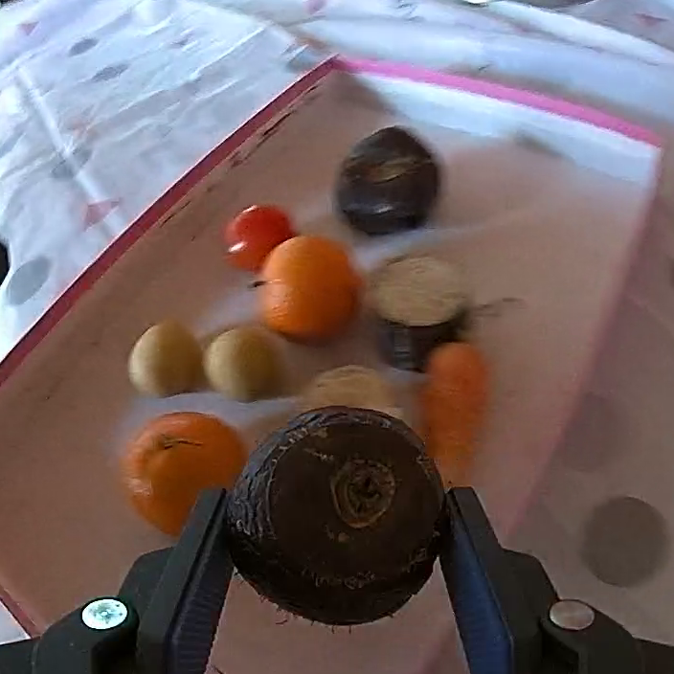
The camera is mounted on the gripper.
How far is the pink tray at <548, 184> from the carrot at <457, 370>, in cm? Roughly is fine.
The actual distance between the pink tray at <548, 184> and the carrot at <457, 370> is close to 13 cm.
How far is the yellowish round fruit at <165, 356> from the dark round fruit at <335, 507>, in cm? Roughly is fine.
The actual distance between the yellowish round fruit at <165, 356> and the dark round fruit at <335, 507> is close to 12 cm.
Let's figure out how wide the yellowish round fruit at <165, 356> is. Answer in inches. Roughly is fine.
The yellowish round fruit at <165, 356> is approximately 1 in in width.
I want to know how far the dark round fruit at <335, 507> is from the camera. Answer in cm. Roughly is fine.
The dark round fruit at <335, 507> is at a depth of 11 cm.
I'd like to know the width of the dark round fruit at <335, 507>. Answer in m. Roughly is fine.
Measured across, the dark round fruit at <335, 507> comes to 0.04 m.
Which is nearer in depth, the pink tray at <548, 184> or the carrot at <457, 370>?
Of the pink tray at <548, 184> and the carrot at <457, 370>, nearest the camera position is the carrot.
